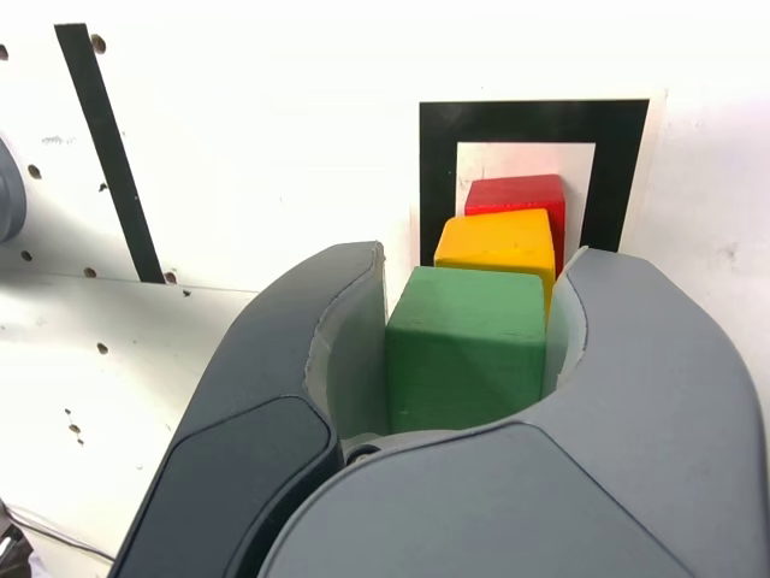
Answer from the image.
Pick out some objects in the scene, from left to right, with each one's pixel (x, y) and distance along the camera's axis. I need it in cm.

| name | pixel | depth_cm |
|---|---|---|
| red cube | [486, 196] | 20.3 |
| yellow cube | [513, 241] | 16.3 |

